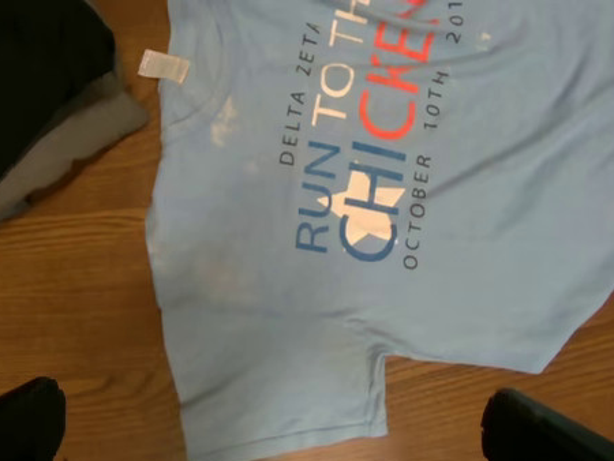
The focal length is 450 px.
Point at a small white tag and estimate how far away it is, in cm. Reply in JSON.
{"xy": [164, 64], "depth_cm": 42.9}
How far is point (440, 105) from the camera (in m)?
0.445
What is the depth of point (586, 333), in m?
0.455
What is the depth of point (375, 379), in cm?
44.5
